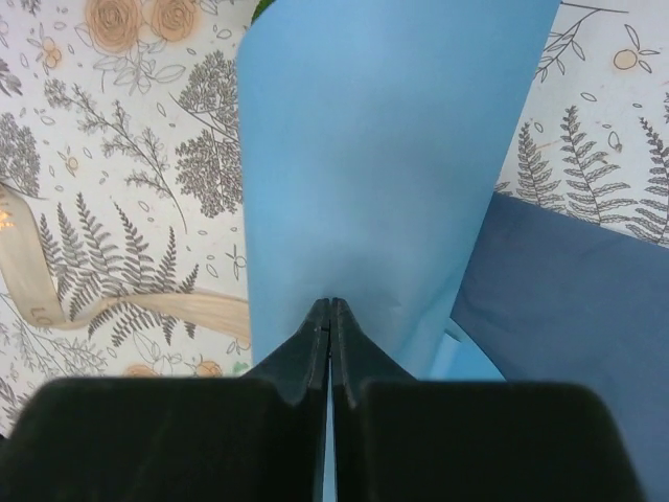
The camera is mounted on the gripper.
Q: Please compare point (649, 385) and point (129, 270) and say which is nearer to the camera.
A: point (649, 385)
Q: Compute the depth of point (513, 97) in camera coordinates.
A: 174 mm
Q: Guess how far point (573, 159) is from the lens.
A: 185 mm
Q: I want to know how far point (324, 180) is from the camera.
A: 156 mm
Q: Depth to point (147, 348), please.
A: 274 mm
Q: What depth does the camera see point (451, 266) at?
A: 182 mm
